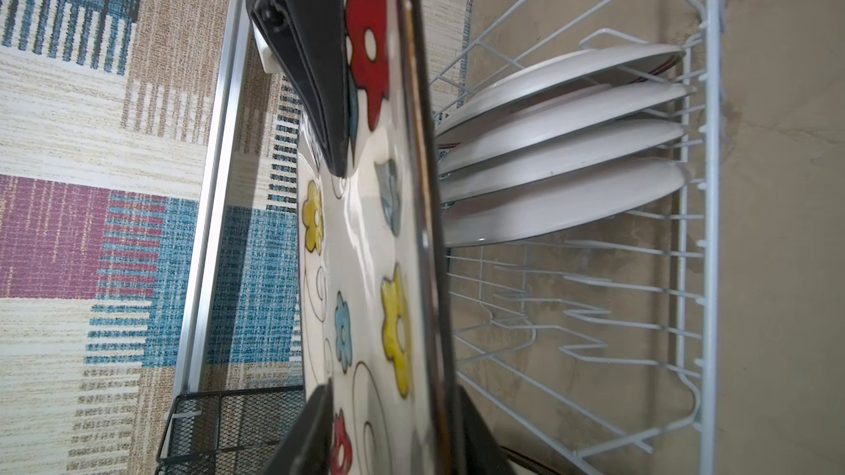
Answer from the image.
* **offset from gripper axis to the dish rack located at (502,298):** right 5.8 inches, then down 7.8 inches
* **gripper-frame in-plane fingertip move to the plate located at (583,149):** right 4.0 inches, then up 1.6 inches
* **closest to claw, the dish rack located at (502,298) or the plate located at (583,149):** plate
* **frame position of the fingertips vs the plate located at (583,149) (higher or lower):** lower
